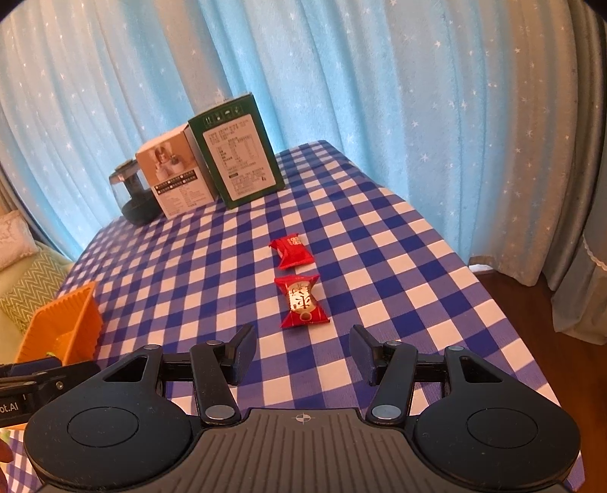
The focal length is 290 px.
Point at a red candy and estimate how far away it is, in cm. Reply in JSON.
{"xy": [289, 247], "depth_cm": 38.2}
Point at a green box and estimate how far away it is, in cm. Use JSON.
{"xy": [230, 135], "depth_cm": 47.9}
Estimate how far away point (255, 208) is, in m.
0.544
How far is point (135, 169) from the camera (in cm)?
60.9
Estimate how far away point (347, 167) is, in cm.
56.4
